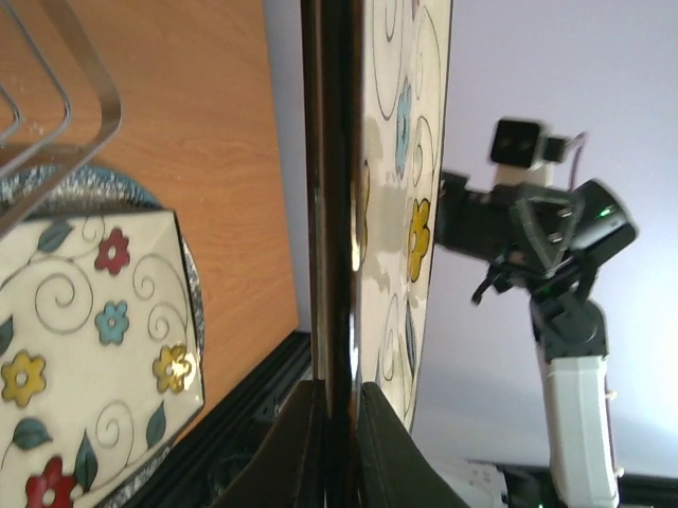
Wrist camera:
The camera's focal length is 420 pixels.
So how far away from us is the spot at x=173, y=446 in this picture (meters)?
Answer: ~0.430m
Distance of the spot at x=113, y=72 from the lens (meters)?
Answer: ~0.381m
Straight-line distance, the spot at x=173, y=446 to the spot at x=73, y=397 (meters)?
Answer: ~0.167m
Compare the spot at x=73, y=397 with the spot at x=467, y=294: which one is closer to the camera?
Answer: the spot at x=73, y=397
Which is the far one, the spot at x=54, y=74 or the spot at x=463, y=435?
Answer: the spot at x=463, y=435
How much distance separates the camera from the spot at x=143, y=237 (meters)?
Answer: ~0.370m
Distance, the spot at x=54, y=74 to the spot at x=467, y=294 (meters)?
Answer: ~0.679m
